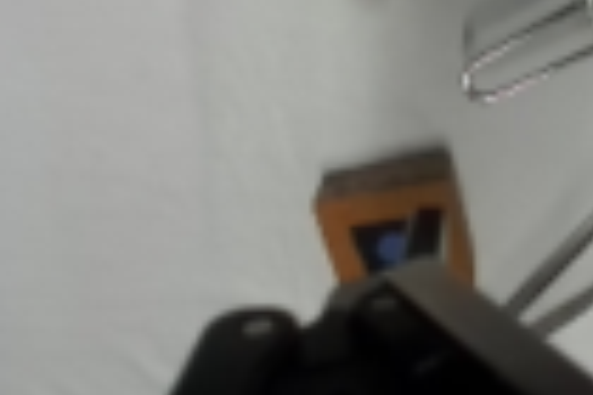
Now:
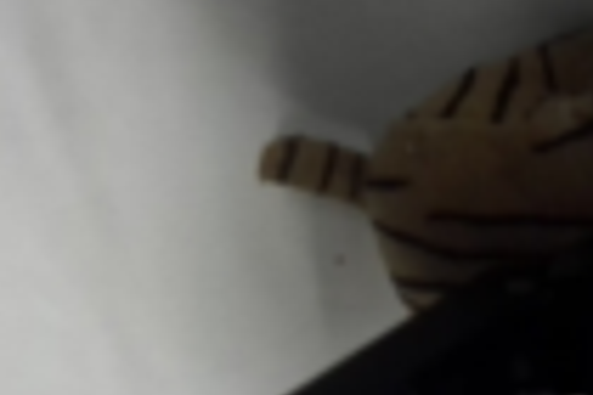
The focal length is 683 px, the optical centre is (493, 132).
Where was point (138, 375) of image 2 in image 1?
out of view
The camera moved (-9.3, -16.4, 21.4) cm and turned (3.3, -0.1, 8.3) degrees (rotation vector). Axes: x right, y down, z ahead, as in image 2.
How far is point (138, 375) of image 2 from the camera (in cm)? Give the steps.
In image 1: out of view, so can't triangulate
Depth ≈ 19.4 cm
